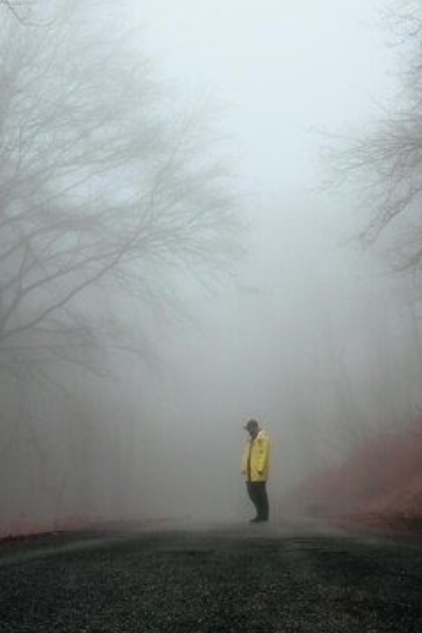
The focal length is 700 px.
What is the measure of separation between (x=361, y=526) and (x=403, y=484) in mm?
7527

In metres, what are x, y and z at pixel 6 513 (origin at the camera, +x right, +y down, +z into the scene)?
(-9.57, 9.29, 33.53)

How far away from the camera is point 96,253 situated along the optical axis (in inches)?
626

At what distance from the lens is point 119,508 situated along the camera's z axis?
3418cm

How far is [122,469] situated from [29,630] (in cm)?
3884

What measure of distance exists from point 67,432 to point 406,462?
20344mm

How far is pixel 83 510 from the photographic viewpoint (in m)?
29.9

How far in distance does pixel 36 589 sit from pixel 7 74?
1293 centimetres

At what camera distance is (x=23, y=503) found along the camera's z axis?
35453mm

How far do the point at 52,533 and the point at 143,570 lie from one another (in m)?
4.53

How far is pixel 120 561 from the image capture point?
419 cm

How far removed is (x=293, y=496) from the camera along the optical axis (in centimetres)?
3146

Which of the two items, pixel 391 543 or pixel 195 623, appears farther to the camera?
pixel 391 543

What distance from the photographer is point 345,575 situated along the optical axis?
3412 mm

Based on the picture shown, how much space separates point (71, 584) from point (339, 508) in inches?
840

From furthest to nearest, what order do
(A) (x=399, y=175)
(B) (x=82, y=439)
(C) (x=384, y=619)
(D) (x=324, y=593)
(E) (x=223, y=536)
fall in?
1. (B) (x=82, y=439)
2. (A) (x=399, y=175)
3. (E) (x=223, y=536)
4. (D) (x=324, y=593)
5. (C) (x=384, y=619)

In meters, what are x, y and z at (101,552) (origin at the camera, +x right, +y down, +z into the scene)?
(-0.75, 1.63, 4.86)

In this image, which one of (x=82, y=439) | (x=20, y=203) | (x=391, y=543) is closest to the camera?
(x=391, y=543)

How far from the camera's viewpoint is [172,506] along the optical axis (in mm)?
53462

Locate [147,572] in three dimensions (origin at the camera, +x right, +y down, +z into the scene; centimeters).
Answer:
(-33, 133, 366)

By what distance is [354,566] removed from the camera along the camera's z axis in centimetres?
378

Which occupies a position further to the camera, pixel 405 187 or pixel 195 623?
pixel 405 187

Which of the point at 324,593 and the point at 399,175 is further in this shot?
the point at 399,175
